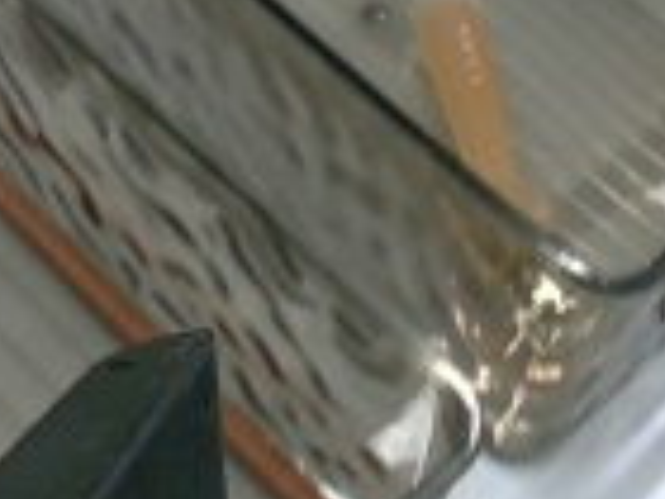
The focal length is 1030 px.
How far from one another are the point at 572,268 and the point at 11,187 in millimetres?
148

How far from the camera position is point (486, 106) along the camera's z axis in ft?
0.942

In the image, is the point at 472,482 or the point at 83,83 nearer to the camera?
the point at 83,83

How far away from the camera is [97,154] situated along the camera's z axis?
215 mm

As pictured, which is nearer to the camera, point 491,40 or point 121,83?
point 121,83

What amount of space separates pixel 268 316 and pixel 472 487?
6.7 cm

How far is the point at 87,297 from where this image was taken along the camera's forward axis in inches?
9.63

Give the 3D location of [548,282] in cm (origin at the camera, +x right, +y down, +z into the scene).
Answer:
(3.8, 0.6, 17.5)

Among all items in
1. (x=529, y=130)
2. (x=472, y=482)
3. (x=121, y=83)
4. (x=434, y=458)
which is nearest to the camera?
(x=434, y=458)

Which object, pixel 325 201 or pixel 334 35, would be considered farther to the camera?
pixel 334 35

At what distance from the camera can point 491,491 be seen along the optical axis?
226 mm

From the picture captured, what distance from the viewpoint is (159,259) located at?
222mm

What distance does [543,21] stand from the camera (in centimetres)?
31.6

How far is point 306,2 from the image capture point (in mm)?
313

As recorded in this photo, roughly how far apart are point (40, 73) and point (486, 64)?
132 millimetres

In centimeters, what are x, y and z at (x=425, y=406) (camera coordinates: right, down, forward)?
(1.5, 2.5, 16.3)

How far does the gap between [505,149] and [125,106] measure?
0.400 ft

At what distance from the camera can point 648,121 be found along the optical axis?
0.295m

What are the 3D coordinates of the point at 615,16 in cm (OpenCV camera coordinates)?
(8.9, -7.3, 32.0)

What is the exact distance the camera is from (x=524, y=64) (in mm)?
303

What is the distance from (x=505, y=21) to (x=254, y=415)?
153mm

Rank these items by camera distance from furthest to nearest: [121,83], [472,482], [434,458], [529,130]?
[529,130] → [472,482] → [121,83] → [434,458]
